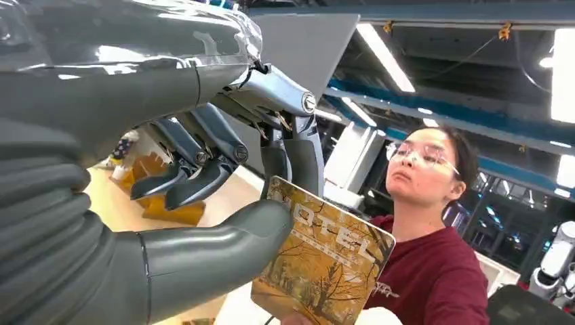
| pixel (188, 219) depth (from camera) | 77.0 cm. |
